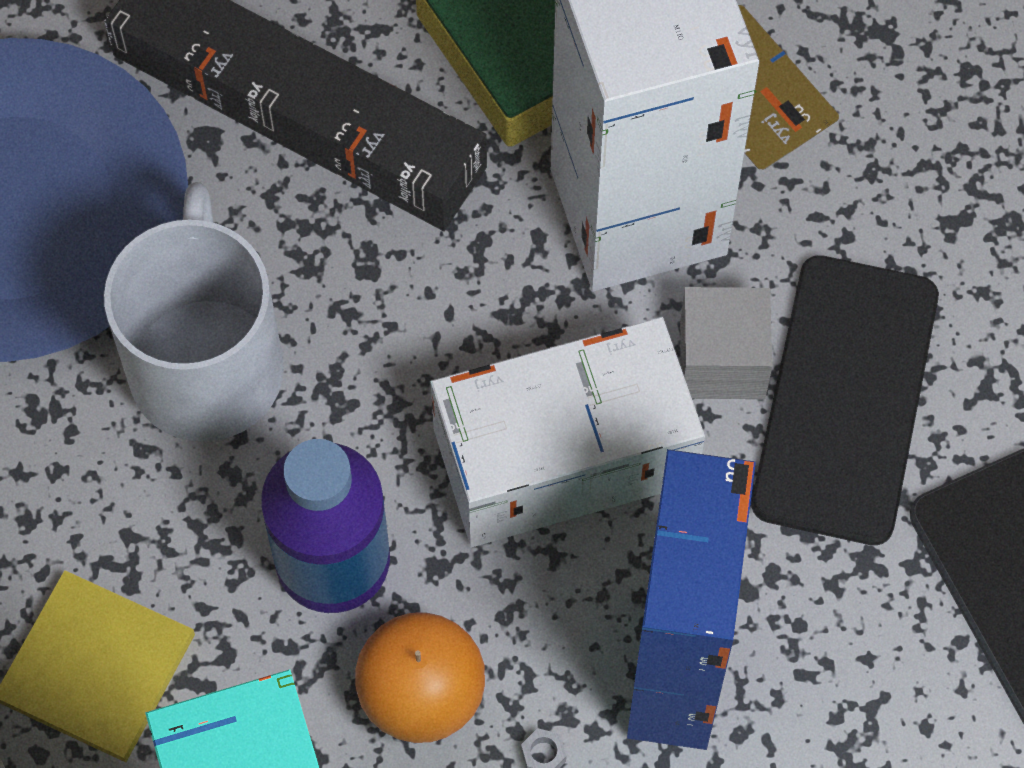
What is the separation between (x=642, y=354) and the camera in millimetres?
1347

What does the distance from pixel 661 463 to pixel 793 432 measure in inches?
3.25

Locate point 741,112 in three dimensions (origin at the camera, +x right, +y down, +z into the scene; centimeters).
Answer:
(10.6, -12.6, 129.5)

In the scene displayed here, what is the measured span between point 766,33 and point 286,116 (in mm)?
263

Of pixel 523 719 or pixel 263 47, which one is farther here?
pixel 263 47

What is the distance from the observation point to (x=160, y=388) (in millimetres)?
1343

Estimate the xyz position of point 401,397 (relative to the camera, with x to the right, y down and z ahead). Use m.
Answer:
(-0.056, 0.007, 1.408)

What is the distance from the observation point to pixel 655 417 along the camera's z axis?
1.334 meters

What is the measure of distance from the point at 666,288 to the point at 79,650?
13.71 inches

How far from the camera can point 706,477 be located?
120.5 centimetres

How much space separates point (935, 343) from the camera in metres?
1.420

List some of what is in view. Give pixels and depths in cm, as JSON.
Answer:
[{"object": "mug", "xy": [195, 318], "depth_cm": 142.1}, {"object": "tile", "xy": [95, 665], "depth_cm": 134.4}]

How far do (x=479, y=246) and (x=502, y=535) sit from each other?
0.161 metres

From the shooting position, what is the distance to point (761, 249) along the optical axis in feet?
4.727

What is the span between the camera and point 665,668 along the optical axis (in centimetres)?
122.8

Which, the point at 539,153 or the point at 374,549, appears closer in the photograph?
the point at 374,549

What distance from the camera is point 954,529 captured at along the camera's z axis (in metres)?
1.372
